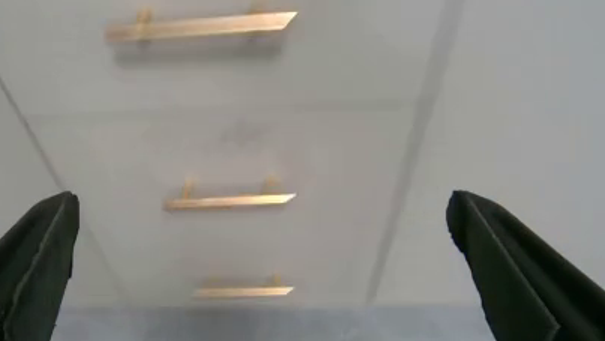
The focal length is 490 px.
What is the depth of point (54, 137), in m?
0.512
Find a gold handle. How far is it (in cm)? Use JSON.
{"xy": [251, 23], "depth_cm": 38.4}
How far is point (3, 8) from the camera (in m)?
0.395
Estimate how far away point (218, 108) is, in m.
0.473
